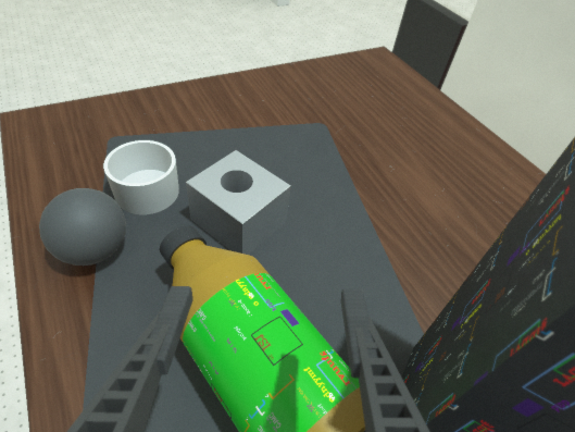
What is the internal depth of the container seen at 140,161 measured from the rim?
3.2 centimetres
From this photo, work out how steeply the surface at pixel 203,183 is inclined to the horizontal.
0 deg
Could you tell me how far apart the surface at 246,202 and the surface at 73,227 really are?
11.8 centimetres
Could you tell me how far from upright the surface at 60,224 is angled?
52 deg
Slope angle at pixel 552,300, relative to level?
90 deg
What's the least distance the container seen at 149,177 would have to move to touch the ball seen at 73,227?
1.4 centimetres
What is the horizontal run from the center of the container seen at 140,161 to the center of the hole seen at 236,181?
8.6 centimetres
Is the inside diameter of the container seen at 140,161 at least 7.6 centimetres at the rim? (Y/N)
N
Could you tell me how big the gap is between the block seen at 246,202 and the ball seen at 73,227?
5.0 centimetres
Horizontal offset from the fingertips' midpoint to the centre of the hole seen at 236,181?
15.7 centimetres
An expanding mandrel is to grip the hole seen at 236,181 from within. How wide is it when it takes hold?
2.6 centimetres
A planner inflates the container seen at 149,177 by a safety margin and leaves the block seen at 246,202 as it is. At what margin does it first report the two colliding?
2.4 centimetres
